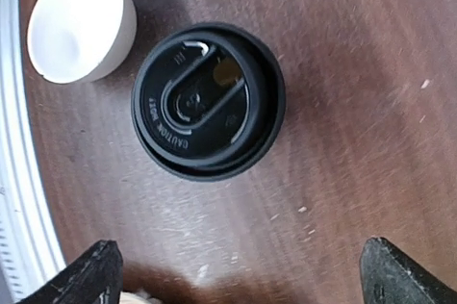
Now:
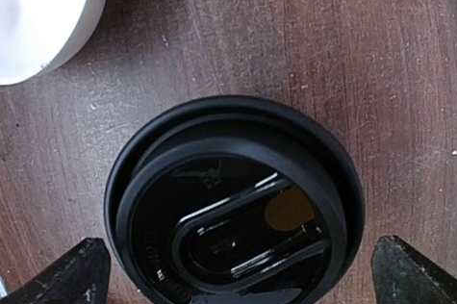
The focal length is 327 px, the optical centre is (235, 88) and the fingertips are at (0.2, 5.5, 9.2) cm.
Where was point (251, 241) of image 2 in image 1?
[208, 95]
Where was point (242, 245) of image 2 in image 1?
[204, 98]
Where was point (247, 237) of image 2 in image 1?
[206, 92]
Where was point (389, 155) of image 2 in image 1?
[362, 95]
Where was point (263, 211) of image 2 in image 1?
[212, 74]
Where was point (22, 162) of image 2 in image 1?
[87, 158]
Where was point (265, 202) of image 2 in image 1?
[211, 68]
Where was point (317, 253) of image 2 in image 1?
[240, 87]
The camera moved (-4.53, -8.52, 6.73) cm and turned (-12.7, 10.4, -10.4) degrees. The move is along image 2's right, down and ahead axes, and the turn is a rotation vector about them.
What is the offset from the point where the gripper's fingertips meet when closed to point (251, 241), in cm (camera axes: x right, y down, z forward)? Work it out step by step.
Same point in image 1: (208, 95)
Lens distortion: large, but it mostly cancels out here
With the camera's turn undone = (208, 95) rotated by (12.7, -10.4, 10.4) degrees = (151, 10)
Parallax in y = 10 - 241 = -231 px
Pixels from centre = 10 - 88 = -78 px
Depth = (focal length × move down - pixels from centre × move ahead) / parallax = (327 × (-8.52) - (-78) × 6.73) / (-231) = (-2786.04 - (-524.94)) / (-231) = -2261.1 / (-231) = 9.8 cm
Right of the camera ≈ 0.5 cm
Down from the camera ≈ 5.0 cm
From the fingertips = (right, down, depth) - fingertips = (0.5, 5.0, 9.8) - (0.2, 5.5, 9.2) = (0.3, -0.5, 0.6) cm
Between the fingers? maybe
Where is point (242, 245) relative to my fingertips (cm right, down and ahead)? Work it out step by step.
Same point in image 1: (204, 98)
Lens distortion: large, but it mostly cancels out here
With the camera's turn undone = (204, 98) rotated by (12.7, -10.4, 10.4) degrees = (147, 12)
Parallax in y = 12 - 245 = -233 px
Pixels from centre = 12 - 88 = -76 px
Depth = (focal length × move down - pixels from centre × move ahead) / parallax = (327 × (-8.52) - (-76) × 6.73) / (-233) = (-2786.04 - (-511.48)) / (-233) = -2274.56 / (-233) = 9.8 cm
Right of the camera ≈ 0.2 cm
Down from the camera ≈ 5.1 cm
From the fingertips = (right, down, depth) - fingertips = (0.2, 5.1, 9.8) - (0.2, 5.5, 9.2) = (0.0, -0.4, 0.6) cm
Between the fingers? maybe
